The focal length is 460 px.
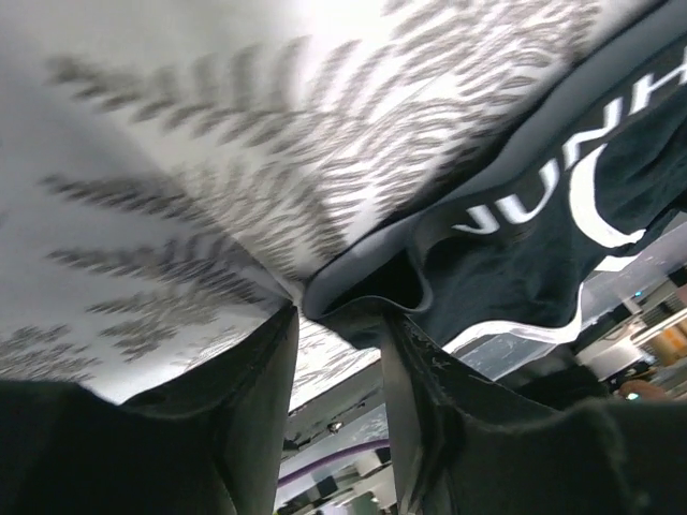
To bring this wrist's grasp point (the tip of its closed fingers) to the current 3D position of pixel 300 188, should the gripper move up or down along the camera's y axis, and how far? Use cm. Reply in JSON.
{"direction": "up", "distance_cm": 3.5}

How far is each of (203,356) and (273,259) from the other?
0.161 feet

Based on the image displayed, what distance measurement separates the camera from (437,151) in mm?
115

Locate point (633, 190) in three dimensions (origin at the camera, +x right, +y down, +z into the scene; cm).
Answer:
(11.8, -2.7, 18.6)

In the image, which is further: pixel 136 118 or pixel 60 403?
pixel 136 118

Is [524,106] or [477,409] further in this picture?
[524,106]

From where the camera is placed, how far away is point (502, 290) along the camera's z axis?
21.0 cm

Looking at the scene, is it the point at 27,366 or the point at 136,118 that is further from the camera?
the point at 27,366

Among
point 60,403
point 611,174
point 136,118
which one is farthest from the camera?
point 611,174

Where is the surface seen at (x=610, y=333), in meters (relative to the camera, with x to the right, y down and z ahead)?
(0.470, 0.133, 0.805)

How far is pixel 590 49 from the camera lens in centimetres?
11.1

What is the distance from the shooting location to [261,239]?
109 mm

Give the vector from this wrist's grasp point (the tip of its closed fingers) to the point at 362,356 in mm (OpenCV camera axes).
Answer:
(12, 31, 90)

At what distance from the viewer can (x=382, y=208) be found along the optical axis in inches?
4.92

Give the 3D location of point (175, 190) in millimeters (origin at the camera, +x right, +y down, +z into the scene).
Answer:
(-30, -12, 83)

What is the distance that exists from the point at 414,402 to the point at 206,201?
2.11 inches

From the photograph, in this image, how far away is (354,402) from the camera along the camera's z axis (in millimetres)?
314

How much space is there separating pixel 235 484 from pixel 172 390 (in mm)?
21

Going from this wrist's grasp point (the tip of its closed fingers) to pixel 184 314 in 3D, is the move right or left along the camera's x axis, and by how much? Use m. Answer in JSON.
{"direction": "left", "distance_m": 0.039}

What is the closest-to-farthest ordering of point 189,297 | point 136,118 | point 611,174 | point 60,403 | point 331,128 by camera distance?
point 60,403 < point 136,118 < point 331,128 < point 189,297 < point 611,174

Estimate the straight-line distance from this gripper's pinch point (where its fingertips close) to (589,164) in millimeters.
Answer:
102

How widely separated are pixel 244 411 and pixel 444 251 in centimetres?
9.7

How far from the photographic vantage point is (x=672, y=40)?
0.107 m

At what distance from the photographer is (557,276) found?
0.710 ft

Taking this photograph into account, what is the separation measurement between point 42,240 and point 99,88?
0.103 feet

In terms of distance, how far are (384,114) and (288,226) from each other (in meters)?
0.035

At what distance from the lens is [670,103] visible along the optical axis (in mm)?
144
